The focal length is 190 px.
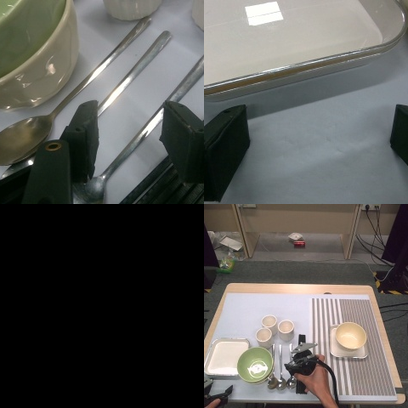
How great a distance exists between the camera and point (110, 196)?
0.404 ft

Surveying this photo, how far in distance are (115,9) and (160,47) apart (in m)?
0.057

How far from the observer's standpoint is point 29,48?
0.331 ft

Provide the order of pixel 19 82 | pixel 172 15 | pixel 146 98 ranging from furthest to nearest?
pixel 172 15 > pixel 146 98 > pixel 19 82

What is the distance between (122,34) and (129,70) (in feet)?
0.147

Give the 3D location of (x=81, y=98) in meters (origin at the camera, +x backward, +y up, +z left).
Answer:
(-0.161, 0.003, 0.017)

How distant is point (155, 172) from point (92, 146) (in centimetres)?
6.1

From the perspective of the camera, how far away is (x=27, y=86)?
120 mm

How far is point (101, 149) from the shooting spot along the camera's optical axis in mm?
138

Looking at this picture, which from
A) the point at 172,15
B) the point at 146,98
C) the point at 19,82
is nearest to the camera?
the point at 19,82

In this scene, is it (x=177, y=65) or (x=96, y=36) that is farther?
(x=96, y=36)

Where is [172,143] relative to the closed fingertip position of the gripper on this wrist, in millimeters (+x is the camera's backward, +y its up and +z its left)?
(27, -13, -17)

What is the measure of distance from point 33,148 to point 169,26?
16.1 centimetres

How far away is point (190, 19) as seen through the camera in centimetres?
17.1

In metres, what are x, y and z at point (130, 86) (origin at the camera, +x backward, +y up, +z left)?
(-0.156, 0.013, -0.024)

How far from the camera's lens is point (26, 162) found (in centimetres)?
13.9

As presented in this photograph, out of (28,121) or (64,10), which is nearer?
(64,10)

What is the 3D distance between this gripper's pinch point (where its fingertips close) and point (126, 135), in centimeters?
3.3

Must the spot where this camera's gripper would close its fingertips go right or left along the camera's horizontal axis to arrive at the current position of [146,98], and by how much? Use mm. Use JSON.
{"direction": "right", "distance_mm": 20}

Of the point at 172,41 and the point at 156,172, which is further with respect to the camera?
the point at 172,41

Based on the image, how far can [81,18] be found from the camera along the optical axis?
0.206 m

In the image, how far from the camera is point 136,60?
0.166 meters

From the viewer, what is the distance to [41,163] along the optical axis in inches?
2.43

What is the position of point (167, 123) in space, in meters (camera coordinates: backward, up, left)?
(-0.090, -0.011, -0.033)

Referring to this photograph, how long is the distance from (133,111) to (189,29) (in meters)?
0.097

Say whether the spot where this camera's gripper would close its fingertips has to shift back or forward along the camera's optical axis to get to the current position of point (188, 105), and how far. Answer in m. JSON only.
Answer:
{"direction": "forward", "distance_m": 0.025}
